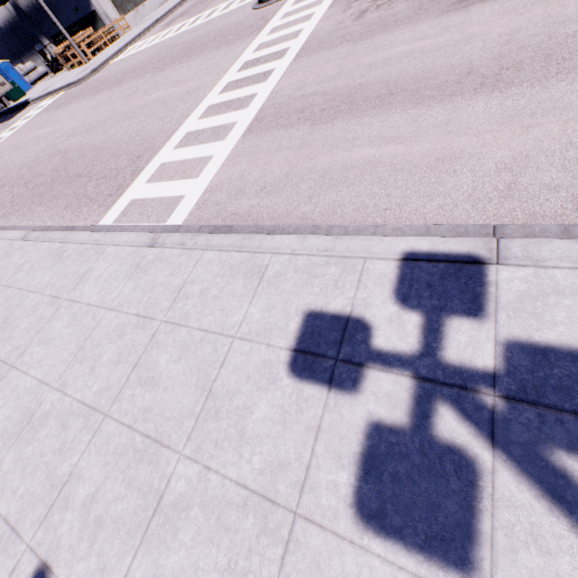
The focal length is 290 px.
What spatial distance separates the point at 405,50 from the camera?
6.44 m

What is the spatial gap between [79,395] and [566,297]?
5.34m

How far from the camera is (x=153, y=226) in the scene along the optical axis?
587cm

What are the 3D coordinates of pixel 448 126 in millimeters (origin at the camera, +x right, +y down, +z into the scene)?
(2488, -2531, 4512)

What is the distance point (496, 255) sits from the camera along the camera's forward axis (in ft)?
9.20

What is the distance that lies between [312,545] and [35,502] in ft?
10.1

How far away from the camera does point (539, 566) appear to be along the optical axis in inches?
66.2

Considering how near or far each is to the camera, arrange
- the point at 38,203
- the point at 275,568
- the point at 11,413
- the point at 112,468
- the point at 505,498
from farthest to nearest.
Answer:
the point at 38,203, the point at 11,413, the point at 112,468, the point at 275,568, the point at 505,498

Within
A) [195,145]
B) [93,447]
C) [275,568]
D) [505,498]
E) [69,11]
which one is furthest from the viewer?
[69,11]

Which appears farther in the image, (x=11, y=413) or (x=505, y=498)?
(x=11, y=413)

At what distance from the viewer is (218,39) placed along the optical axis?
45.4 feet

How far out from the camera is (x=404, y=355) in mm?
2596

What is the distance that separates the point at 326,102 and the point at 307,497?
23.3ft

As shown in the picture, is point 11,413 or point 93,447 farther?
point 11,413

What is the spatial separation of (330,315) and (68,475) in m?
3.32

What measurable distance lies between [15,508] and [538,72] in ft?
29.5

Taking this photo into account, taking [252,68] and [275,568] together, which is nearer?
[275,568]

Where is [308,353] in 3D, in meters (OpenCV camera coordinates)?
(0.20, 0.65, 2.93)

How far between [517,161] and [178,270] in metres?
4.87

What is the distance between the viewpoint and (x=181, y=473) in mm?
2707

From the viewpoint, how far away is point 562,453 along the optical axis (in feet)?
6.25

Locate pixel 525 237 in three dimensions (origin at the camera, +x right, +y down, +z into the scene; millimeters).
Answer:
(2466, -542, 3018)

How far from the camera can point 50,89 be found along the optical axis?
2470cm
